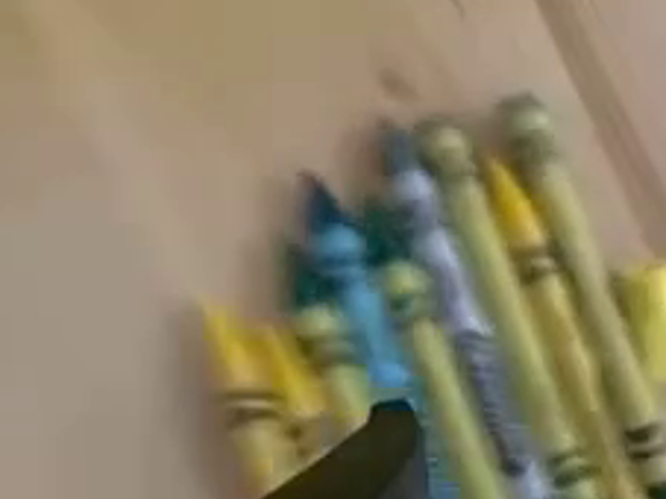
In camera coordinates, pixel (602, 497) has a depth of 177 mm.
The distance from the camera to pixel (473, 104) is 188 mm.
Between pixel (382, 427) and pixel (421, 300), the object deeper in the scene is pixel (421, 300).
The actual distance between pixel (473, 104) and pixel (602, 497) is close to 81 mm.
